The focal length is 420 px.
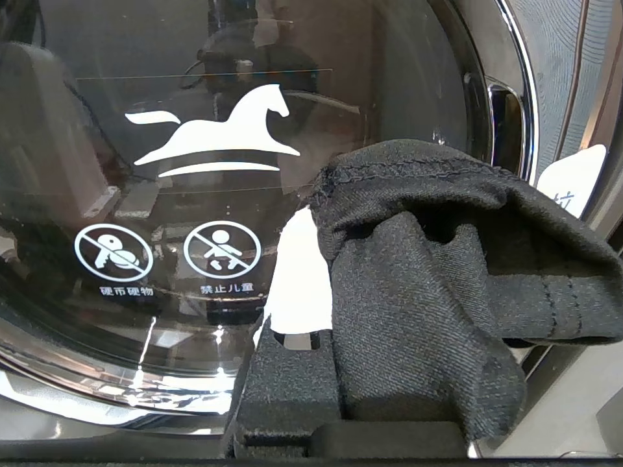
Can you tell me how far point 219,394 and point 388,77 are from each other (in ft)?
1.042

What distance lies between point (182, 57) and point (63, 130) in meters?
0.080

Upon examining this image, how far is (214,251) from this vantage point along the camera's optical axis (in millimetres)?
289

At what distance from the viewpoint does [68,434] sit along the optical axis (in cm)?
41.4

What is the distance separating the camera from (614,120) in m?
0.264

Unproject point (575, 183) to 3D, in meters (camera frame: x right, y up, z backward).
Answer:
(0.177, 0.033, -0.289)

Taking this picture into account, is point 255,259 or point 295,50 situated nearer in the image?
point 295,50

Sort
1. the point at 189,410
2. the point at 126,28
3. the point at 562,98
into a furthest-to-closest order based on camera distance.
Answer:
the point at 189,410 > the point at 562,98 > the point at 126,28

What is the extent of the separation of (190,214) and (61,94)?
0.097 m

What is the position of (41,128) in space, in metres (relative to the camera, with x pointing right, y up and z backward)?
(-0.148, 0.058, -0.222)

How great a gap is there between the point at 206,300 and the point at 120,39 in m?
0.190

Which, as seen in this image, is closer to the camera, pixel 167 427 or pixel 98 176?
pixel 98 176

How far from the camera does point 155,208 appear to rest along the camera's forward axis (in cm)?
26.2

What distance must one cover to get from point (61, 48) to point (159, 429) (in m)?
0.357

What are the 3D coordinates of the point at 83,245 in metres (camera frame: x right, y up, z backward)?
(-0.154, -0.008, -0.275)

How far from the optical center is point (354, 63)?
0.730 ft

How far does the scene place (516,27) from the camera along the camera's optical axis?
217 millimetres

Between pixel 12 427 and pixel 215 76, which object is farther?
pixel 12 427

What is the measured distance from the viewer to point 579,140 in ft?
0.880

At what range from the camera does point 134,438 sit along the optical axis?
1.407 feet

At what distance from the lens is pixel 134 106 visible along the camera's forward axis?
22.1cm

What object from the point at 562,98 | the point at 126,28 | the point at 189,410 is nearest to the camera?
the point at 126,28

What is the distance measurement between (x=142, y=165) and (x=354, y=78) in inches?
5.14
